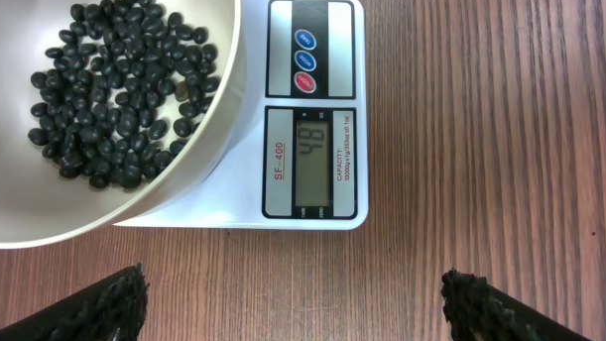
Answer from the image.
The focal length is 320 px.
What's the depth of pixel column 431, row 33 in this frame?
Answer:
9 in
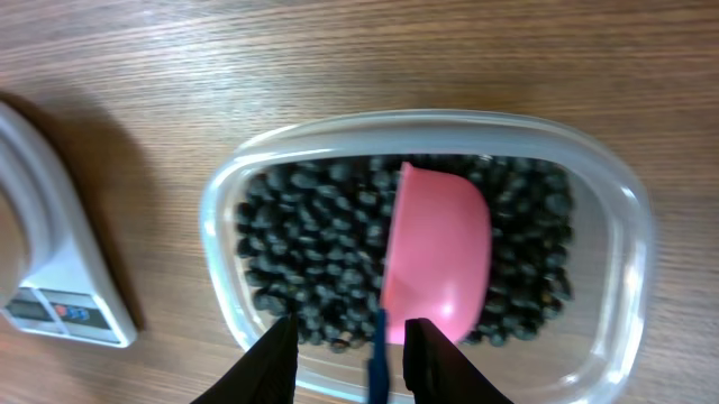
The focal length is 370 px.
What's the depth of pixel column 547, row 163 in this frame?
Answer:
5 in
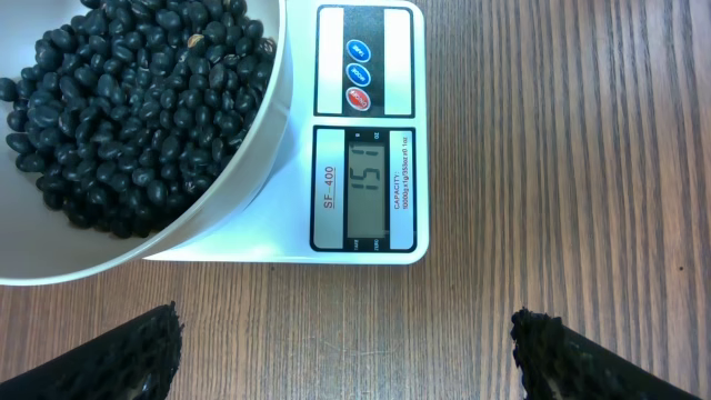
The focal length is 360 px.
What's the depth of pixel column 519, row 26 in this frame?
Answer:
9 in
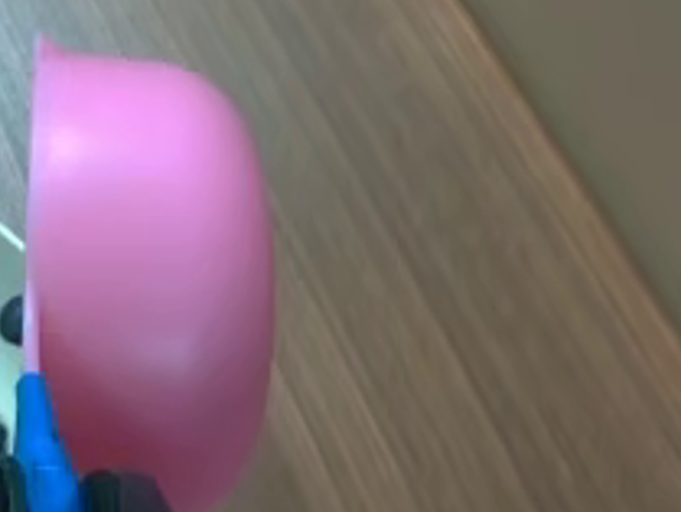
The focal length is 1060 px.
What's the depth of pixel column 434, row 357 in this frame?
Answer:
17 in
